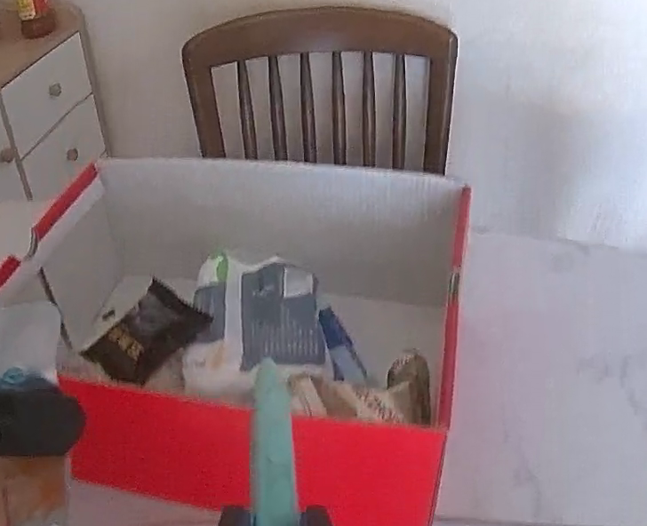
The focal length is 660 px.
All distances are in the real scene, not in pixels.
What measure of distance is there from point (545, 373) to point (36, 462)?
36.2 cm

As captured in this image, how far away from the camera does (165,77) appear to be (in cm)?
123.4

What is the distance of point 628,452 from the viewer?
1.263ft

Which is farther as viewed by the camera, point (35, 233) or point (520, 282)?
point (520, 282)

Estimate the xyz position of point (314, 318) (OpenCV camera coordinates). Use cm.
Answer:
(-0.6, 3.4, 40.9)

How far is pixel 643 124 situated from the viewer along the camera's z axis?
1.121m

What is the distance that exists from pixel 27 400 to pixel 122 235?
375mm

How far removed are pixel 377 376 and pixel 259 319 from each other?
0.091 metres

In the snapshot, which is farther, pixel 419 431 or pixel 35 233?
pixel 35 233

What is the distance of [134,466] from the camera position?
34.9cm

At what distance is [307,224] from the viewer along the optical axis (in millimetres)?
479

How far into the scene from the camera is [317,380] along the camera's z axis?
0.380m

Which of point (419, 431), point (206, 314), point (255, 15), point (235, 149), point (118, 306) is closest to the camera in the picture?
point (419, 431)

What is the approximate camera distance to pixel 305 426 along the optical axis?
0.931 ft

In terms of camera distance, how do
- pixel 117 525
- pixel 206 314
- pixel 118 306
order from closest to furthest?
pixel 117 525, pixel 206 314, pixel 118 306

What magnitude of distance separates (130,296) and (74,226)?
3.49 inches

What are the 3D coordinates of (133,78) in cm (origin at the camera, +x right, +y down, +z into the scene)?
(-36.7, -37.5, 124.4)

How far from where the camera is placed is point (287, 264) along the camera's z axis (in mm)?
456

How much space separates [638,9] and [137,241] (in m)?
0.943

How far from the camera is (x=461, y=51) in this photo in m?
1.114

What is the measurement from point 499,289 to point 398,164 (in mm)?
722

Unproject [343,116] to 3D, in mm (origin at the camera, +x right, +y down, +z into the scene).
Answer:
(38, -267, 1185)

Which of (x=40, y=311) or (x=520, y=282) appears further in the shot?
(x=520, y=282)
